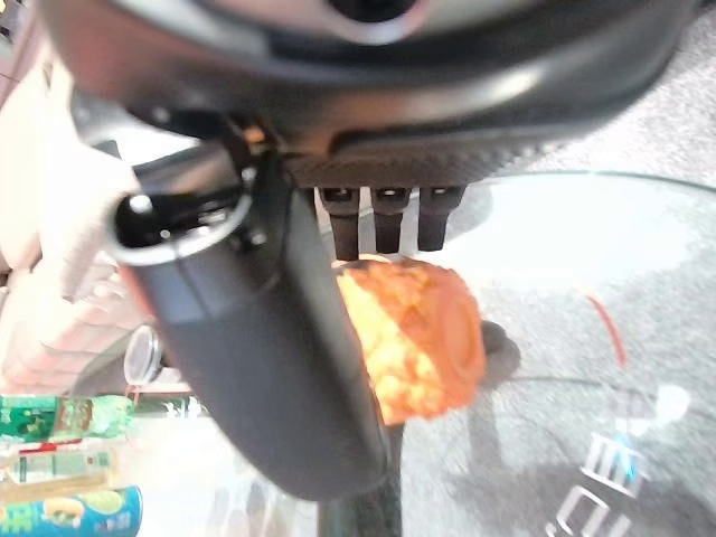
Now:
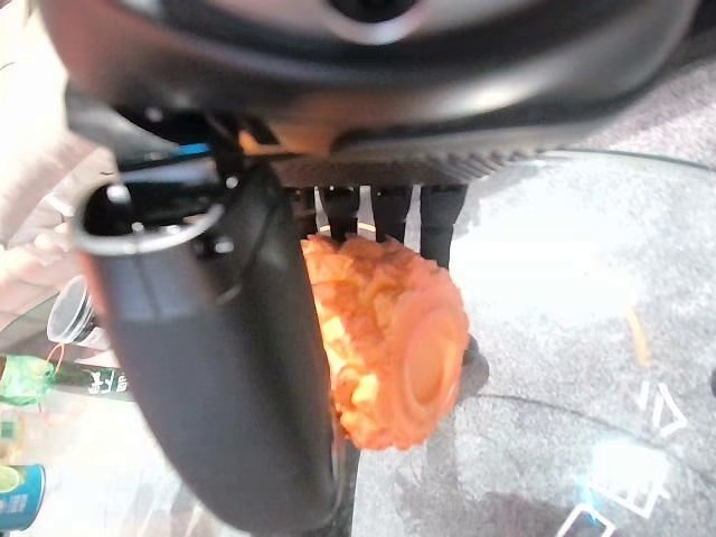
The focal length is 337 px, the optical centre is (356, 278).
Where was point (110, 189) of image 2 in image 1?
on the gripper
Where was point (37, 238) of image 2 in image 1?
[95, 289]
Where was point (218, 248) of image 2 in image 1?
moved
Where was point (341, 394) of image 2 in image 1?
hidden
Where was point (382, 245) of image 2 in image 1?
moved
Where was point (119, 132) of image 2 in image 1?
moved
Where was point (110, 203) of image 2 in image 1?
on the gripper
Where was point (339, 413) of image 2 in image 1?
hidden
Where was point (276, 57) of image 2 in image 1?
on the gripper
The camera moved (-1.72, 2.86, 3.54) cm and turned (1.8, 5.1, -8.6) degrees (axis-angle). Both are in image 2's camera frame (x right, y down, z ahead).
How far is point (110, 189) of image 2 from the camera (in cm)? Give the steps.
Same point in image 1: it moves with the camera, so can't triangulate
Depth ≈ 4.9 cm
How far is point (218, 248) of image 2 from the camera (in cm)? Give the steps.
Same point in image 1: it moved, so can't triangulate
Depth ≈ 4.5 cm
